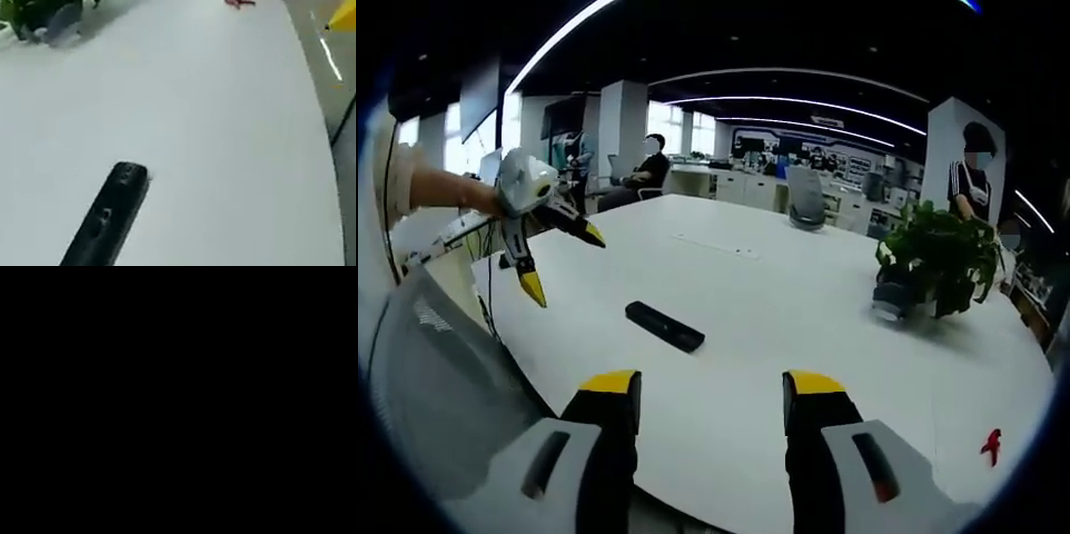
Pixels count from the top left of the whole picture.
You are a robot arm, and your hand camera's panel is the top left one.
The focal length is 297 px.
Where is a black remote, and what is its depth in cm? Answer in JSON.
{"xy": [100, 251], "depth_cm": 24.5}
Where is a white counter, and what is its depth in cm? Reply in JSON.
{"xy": [211, 122], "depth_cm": 36.0}
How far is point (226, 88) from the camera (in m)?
0.41
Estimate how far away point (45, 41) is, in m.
0.59
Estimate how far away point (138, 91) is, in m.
0.42
